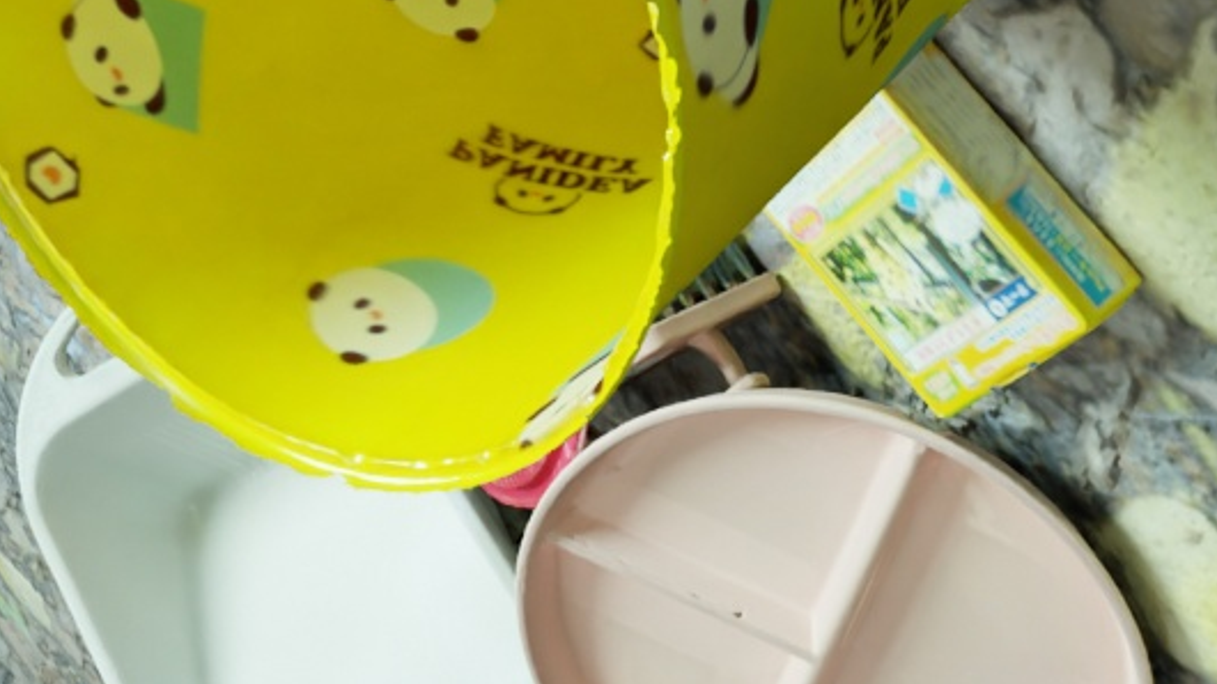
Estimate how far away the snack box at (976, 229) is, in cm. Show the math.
Edge pixels: (845, 126), (1050, 357)
Real span: about 10.0 cm
Span in pixels = sqrt((1050 - 845)^2 + (357 - 126)^2) = 309 px
Focal length: about 2110 px
Distance from the camera = focal length * real span / span in pixels = 2110 * 10.0 / 309 = 68.3 cm
